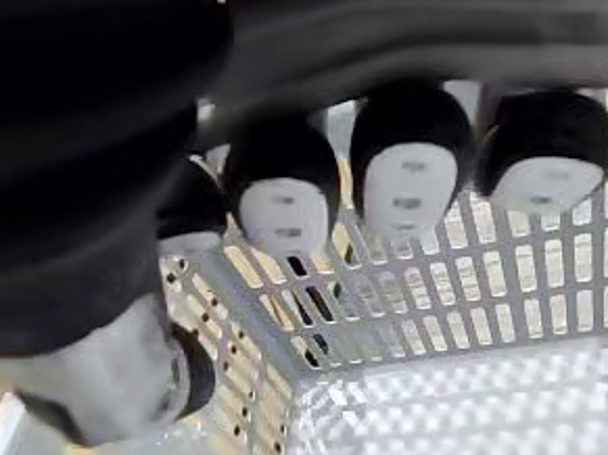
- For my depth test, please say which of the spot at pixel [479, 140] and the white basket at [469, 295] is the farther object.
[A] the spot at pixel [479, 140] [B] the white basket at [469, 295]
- [B] the white basket at [469, 295]
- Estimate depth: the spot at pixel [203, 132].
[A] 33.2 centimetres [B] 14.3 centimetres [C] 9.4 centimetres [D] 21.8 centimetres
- [C] 9.4 centimetres
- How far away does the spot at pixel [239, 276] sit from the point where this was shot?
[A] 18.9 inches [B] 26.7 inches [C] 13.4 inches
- [C] 13.4 inches
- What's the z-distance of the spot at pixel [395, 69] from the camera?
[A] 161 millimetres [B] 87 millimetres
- [B] 87 millimetres
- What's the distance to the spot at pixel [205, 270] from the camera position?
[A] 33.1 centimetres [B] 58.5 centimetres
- [A] 33.1 centimetres
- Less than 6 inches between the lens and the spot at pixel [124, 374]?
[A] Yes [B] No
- [A] Yes
